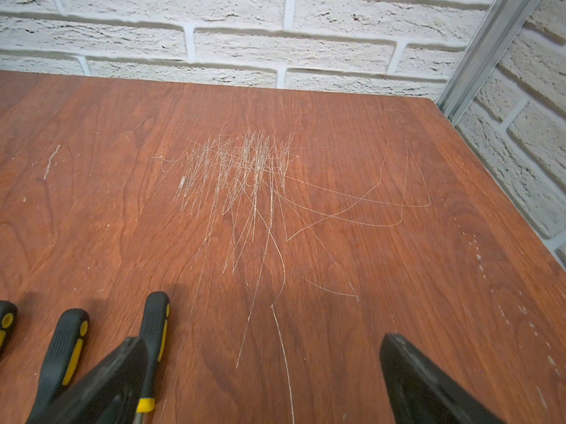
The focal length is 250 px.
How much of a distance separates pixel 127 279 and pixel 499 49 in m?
0.488

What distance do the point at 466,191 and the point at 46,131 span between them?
1.543ft

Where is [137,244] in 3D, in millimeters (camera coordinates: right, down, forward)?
(-117, 25, 191)

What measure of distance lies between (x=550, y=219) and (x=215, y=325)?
1.173 feet

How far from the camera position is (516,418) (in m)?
0.159

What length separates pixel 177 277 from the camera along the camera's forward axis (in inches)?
7.05

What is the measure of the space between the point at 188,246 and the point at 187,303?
1.71 inches

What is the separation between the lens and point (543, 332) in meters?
0.195

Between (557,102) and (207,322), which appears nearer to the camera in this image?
(207,322)

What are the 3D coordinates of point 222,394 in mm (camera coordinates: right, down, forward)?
(-36, 98, 141)

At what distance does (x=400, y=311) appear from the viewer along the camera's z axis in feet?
0.618

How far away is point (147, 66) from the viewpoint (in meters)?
0.352

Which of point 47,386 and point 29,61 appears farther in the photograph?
point 29,61

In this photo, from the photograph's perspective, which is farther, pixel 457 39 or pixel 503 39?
pixel 457 39

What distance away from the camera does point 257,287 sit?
0.183 metres

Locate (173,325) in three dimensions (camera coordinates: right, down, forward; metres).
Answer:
(-0.073, 0.070, 0.159)

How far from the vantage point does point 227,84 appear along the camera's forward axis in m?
0.378

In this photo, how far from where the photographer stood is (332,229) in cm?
22.4

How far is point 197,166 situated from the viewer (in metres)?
0.252

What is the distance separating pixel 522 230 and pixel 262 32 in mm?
367

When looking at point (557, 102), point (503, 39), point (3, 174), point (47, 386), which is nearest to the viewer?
point (47, 386)

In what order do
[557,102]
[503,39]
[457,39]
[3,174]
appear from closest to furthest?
[3,174] → [557,102] → [503,39] → [457,39]

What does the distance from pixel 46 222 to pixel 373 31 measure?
0.428 metres
